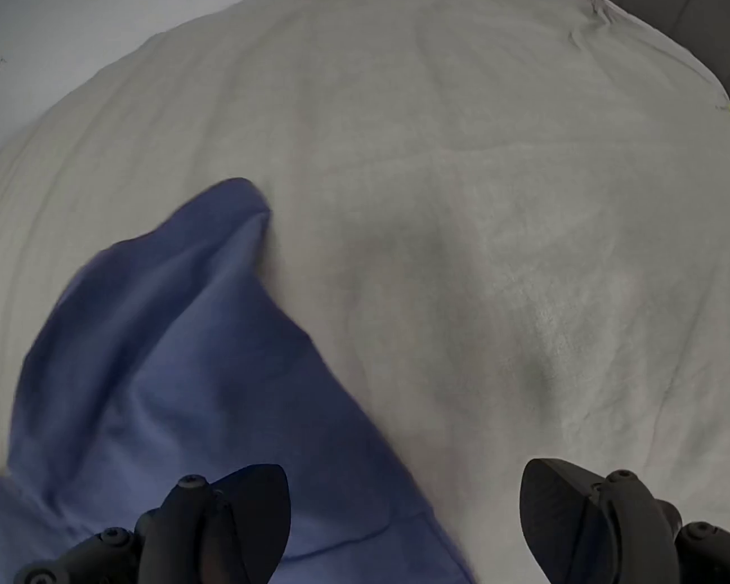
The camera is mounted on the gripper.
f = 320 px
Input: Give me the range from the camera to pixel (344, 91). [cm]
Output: Depth: 20.6 centimeters.
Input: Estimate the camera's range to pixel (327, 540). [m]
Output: Maybe 0.097 meters.
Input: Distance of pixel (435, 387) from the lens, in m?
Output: Somewhere near 0.119 meters.
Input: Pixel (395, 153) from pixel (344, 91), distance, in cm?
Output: Roughly 8.3 centimeters in a straight line.
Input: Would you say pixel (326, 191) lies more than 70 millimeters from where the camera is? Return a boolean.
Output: True
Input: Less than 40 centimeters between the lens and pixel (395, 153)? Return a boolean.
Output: True
